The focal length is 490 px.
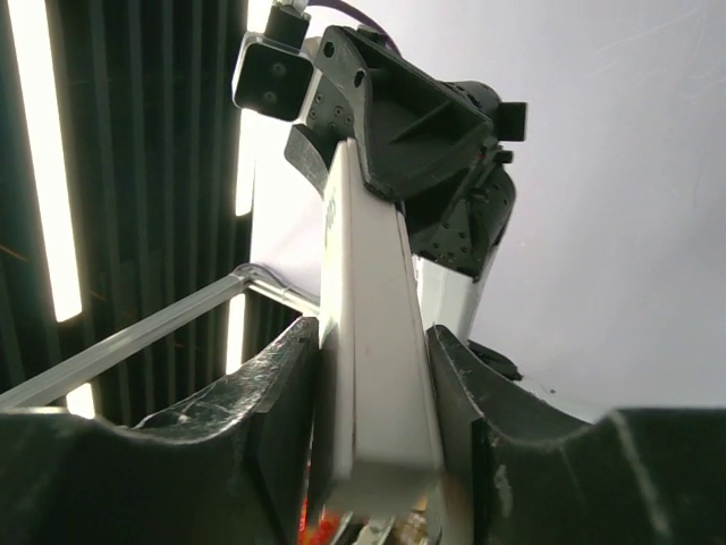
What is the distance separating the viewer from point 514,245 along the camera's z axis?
771mm

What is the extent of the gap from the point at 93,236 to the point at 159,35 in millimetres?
947

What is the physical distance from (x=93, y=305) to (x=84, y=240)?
32.1 centimetres

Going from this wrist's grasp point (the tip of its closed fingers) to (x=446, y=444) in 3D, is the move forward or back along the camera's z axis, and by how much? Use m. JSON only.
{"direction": "back", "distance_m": 0.047}

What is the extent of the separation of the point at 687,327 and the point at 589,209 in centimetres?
22.5

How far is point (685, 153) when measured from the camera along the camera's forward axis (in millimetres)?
609

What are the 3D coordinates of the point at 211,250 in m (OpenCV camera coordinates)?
(-0.860, -0.125, 2.834)

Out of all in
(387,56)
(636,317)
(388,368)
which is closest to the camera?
(388,368)

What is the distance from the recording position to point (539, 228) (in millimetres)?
740

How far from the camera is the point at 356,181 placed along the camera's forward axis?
0.622ft

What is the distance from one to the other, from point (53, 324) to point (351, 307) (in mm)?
2330

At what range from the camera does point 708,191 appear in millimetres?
613

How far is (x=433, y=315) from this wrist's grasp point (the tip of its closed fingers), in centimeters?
29.9

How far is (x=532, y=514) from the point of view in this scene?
0.182ft

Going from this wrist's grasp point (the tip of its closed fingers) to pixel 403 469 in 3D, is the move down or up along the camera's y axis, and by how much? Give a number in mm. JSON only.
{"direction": "down", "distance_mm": 25}

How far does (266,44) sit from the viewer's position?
0.925 ft

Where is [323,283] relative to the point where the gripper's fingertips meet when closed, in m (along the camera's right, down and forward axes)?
(-0.016, -0.014, 0.018)

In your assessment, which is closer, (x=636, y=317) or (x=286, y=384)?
(x=286, y=384)

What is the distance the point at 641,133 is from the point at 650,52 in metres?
0.097

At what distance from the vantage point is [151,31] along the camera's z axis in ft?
7.204

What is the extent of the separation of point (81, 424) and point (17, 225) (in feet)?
7.384

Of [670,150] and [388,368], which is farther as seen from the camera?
[670,150]

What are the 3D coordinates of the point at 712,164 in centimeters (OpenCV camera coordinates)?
(44.4, -13.7, 59.9)

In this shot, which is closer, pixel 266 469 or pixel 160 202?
pixel 266 469

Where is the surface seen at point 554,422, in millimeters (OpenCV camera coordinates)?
(28, 22, 71)

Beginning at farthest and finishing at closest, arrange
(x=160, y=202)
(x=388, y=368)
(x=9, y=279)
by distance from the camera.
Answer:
(x=160, y=202) → (x=9, y=279) → (x=388, y=368)

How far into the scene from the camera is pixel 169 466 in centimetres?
4.8
